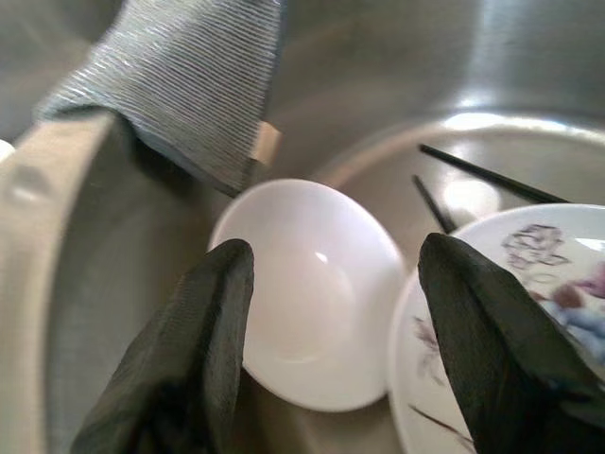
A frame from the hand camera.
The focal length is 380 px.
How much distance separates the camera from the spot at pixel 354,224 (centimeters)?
Close to 23 cm.

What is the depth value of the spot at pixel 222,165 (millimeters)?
Somewhere near 199 mm.

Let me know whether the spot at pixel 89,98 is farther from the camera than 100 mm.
Yes.

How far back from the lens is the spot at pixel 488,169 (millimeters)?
Looks like 280 mm.

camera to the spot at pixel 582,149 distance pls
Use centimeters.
The camera is 26 cm from the spot at pixel 582,149.

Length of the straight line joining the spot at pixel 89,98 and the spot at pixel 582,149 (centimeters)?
It comes to 30 cm.

